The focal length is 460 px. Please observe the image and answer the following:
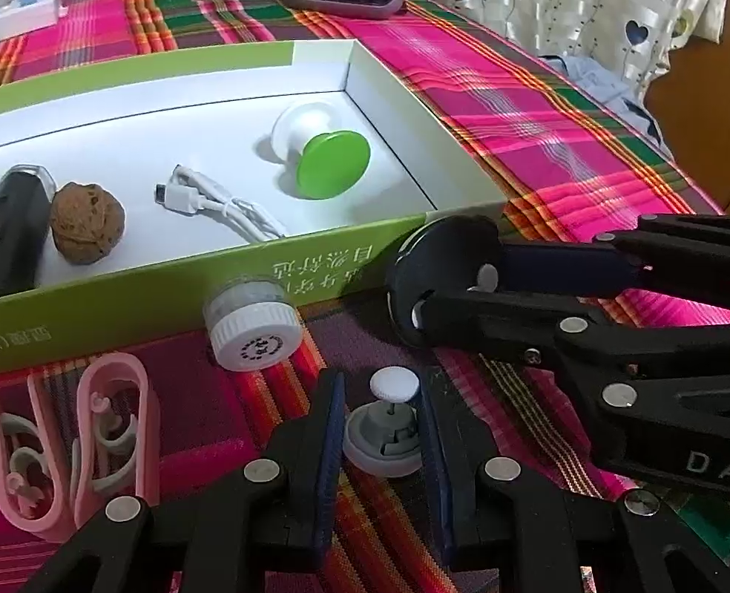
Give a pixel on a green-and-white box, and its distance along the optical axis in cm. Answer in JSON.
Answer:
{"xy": [96, 315], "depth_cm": 11.5}

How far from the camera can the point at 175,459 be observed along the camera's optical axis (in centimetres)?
11.7

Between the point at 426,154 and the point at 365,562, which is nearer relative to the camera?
the point at 365,562

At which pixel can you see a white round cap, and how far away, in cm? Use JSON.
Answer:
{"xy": [253, 326], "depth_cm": 12.2}

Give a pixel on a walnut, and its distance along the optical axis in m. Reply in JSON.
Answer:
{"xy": [88, 224], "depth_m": 0.134}

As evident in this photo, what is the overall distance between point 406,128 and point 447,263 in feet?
0.310

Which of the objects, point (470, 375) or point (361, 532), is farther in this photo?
point (470, 375)

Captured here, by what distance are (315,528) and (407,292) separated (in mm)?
82

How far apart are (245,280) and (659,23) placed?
0.926 m

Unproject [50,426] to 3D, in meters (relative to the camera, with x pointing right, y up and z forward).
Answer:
(-0.085, -0.037, 0.099)

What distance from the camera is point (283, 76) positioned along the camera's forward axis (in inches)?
9.10

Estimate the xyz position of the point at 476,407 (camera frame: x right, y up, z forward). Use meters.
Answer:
(0.037, -0.037, 0.145)

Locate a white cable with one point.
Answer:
(220, 205)

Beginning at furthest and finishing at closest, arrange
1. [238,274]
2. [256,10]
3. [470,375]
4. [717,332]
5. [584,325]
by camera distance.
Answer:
[256,10] → [470,375] → [238,274] → [584,325] → [717,332]

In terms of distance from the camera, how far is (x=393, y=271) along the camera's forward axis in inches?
5.37

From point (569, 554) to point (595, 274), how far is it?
0.343 ft

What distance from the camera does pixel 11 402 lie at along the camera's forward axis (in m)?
0.111

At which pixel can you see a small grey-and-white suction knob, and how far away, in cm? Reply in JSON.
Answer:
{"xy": [387, 421], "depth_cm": 11.4}

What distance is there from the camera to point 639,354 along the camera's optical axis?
0.088 m

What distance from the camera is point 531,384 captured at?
0.154 m

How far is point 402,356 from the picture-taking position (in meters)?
0.153

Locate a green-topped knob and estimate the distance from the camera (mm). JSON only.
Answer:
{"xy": [330, 166], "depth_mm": 179}

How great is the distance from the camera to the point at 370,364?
0.487 feet
